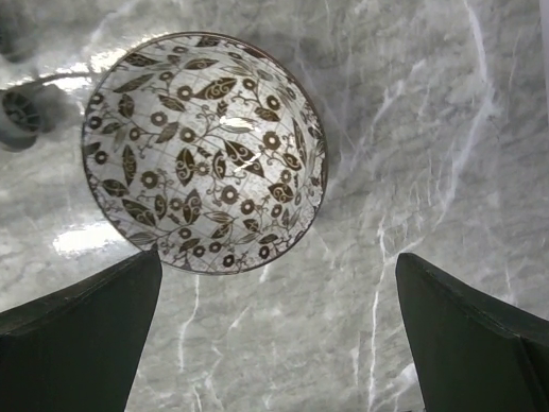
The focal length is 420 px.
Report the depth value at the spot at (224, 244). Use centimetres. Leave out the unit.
23.1

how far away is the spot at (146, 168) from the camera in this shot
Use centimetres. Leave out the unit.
23.6

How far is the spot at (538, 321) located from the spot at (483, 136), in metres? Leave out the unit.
0.180

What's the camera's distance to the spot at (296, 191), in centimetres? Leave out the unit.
22.4

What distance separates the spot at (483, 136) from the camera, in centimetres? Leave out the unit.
23.7

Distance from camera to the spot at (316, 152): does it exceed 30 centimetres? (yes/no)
no

